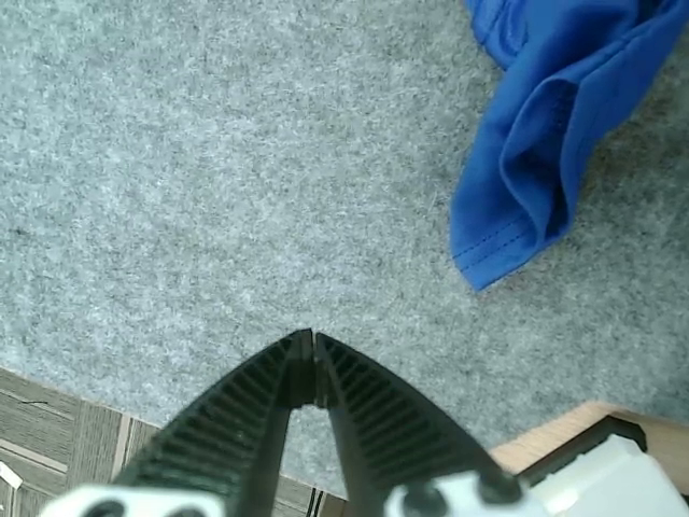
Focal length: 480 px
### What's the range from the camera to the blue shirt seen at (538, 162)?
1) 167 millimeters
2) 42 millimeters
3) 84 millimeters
1

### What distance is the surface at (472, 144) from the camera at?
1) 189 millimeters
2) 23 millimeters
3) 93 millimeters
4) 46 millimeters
1

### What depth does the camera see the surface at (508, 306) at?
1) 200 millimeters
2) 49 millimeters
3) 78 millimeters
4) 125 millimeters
1

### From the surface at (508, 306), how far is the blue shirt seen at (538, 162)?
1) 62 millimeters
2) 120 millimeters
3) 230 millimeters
1

